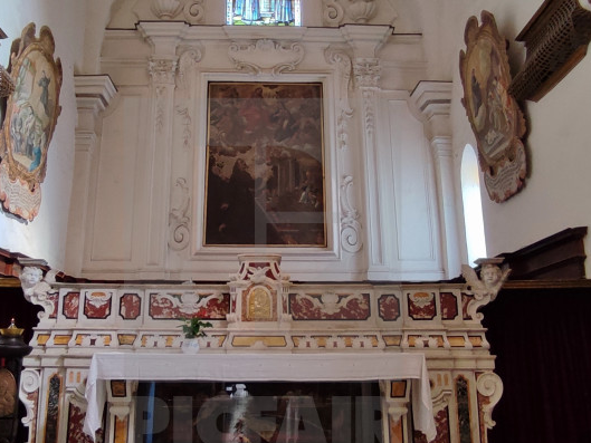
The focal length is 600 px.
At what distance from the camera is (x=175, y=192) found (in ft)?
32.7

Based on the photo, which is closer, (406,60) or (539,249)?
(539,249)

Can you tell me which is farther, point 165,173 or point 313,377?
point 165,173

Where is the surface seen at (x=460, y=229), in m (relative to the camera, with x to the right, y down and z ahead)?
(2.66, 0.13, 9.91)

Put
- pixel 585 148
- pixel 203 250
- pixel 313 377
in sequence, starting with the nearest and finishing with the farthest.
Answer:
pixel 313 377, pixel 585 148, pixel 203 250

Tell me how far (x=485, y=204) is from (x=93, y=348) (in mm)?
5792

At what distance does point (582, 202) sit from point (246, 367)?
365cm

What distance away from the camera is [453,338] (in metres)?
5.50

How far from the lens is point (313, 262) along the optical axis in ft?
32.3

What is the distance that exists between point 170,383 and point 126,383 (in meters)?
0.51

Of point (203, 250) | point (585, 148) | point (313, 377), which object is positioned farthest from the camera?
point (203, 250)

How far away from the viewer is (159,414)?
5404 millimetres

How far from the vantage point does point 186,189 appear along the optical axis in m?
9.99

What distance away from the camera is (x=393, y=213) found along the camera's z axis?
398 inches

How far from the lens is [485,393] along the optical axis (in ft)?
17.6

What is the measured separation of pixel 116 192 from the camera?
999cm

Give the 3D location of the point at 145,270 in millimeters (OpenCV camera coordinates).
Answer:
(-2425, 790, 9564)

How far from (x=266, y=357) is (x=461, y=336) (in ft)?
5.93

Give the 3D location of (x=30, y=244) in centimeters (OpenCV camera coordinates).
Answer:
(-360, 32, 797)

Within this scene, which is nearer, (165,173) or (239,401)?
(239,401)

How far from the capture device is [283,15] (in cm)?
1125

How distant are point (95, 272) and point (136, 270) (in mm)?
673

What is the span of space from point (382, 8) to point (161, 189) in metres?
5.37
